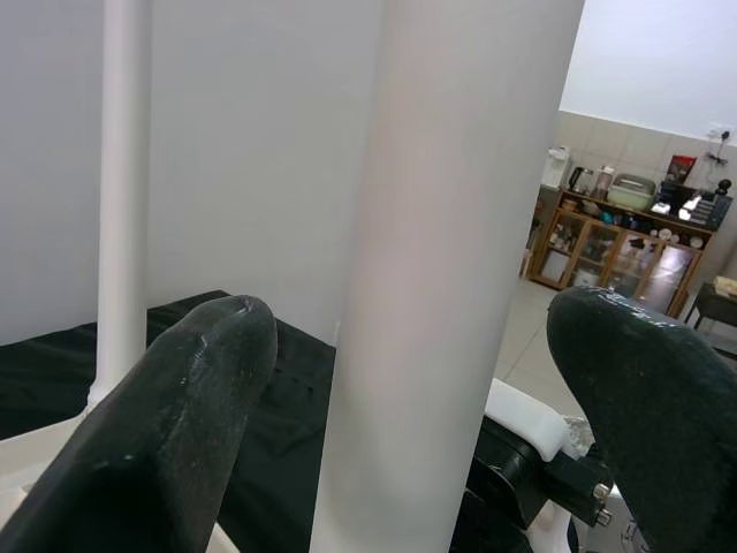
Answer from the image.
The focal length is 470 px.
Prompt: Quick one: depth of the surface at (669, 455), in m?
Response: It's about 0.066 m away.

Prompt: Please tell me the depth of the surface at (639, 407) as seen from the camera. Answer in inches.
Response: The surface at (639, 407) sits about 2.8 in away.

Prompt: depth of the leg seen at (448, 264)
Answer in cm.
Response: Depth: 8.4 cm.

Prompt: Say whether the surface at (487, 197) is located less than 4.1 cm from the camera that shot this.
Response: Nope.

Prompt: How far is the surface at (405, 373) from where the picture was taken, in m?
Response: About 0.089 m from the camera.

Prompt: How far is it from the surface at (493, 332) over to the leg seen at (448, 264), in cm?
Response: Straight line: 2.0 cm.

